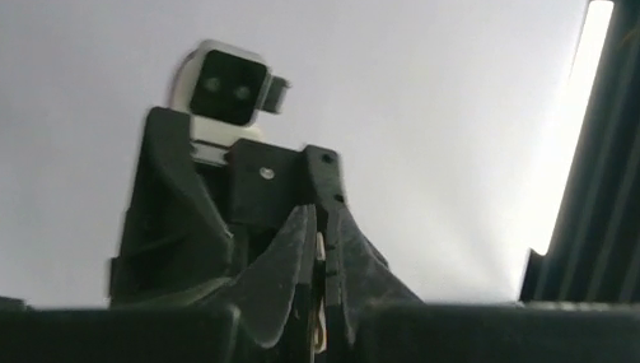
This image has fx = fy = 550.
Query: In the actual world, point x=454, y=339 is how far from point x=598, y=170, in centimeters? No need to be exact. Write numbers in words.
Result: two hundred seventy-one centimetres
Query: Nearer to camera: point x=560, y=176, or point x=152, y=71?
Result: point x=152, y=71
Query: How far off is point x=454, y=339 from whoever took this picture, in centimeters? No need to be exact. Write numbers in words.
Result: three centimetres
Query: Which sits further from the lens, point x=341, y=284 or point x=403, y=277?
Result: point x=403, y=277
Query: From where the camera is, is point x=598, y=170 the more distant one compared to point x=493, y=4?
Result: yes
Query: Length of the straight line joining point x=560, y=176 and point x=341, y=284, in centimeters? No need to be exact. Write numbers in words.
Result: two hundred seventy-one centimetres
